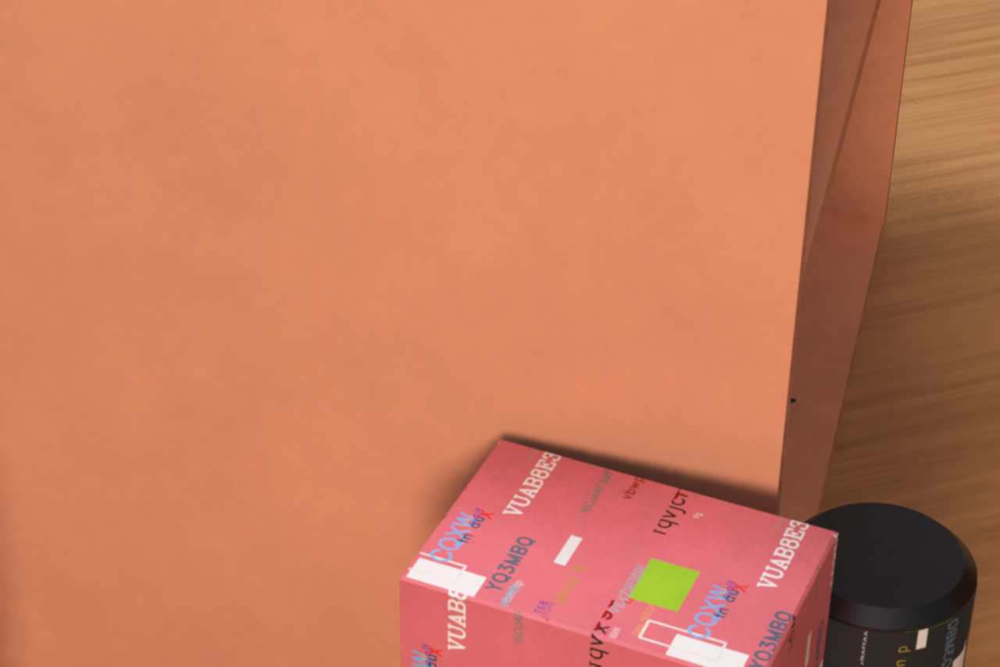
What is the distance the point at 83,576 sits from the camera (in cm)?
73.4

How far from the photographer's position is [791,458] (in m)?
0.897

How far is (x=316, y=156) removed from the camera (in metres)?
0.627

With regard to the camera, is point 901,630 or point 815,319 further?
point 815,319

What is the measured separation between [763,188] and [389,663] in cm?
20.7

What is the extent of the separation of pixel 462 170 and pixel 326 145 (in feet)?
0.119

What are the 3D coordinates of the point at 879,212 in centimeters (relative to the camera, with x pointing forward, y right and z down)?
(103.5, 16.2, -5.2)

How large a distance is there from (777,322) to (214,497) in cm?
18.2

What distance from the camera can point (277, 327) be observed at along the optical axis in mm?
662

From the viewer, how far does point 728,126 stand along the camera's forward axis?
592 millimetres

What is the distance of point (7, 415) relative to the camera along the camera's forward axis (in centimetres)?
70.5

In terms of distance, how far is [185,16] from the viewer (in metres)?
0.613

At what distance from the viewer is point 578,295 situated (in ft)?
2.071

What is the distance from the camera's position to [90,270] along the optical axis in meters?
0.667

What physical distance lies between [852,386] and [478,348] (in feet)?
1.106

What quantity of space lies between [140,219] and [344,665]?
0.159 metres

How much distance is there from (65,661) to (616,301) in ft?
0.778

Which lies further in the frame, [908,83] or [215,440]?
[908,83]

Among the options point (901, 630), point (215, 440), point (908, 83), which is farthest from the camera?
point (908, 83)

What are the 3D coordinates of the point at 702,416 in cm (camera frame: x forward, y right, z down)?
(64.3, 5.4, 2.2)

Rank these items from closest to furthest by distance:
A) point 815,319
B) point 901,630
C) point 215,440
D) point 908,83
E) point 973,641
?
1. point 901,630
2. point 215,440
3. point 973,641
4. point 815,319
5. point 908,83

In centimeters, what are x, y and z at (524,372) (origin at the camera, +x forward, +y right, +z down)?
(65.0, 0.7, 1.0)

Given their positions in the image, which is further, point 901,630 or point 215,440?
point 215,440
